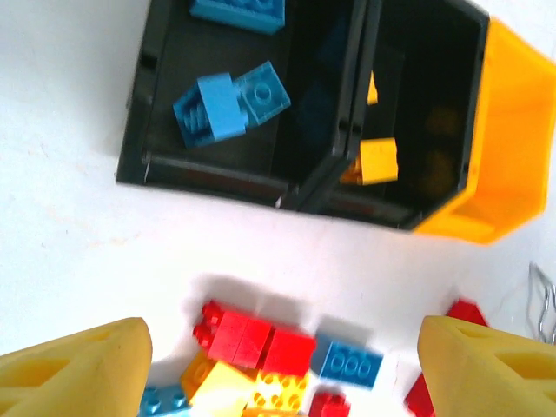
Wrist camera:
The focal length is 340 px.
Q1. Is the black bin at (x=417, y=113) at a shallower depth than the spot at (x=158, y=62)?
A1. no

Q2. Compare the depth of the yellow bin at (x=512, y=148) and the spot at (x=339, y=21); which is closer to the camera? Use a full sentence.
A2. Comparing how far the yellow bin at (x=512, y=148) and the spot at (x=339, y=21) are from the camera, the nearer is the spot at (x=339, y=21).

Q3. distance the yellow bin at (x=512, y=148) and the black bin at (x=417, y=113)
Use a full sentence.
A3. Measured in 3D, the distance from the yellow bin at (x=512, y=148) to the black bin at (x=417, y=113) is 12 centimetres.

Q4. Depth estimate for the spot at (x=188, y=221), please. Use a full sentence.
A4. The camera sees the spot at (x=188, y=221) at a depth of 24 centimetres.

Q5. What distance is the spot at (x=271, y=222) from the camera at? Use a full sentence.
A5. The z-distance from the camera to the spot at (x=271, y=222) is 27 centimetres.

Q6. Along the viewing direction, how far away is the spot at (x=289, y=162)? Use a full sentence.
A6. The distance between the lens and the spot at (x=289, y=162) is 24 centimetres.

